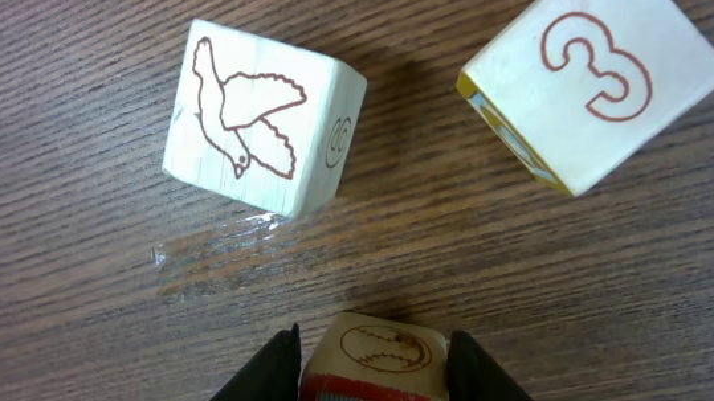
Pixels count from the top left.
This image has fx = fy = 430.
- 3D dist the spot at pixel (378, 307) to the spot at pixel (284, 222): 3.3 cm
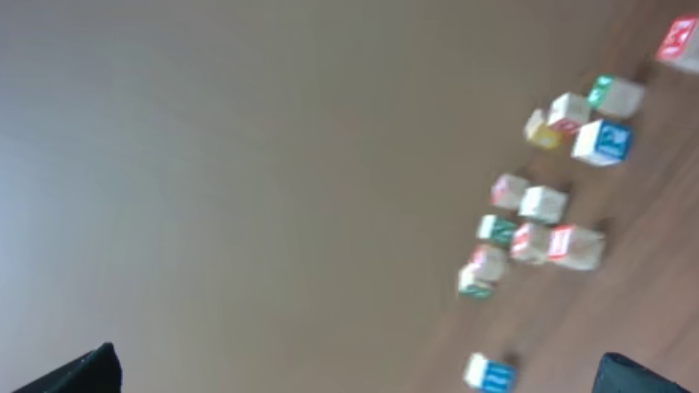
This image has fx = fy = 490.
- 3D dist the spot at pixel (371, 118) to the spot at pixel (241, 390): 51.7 cm
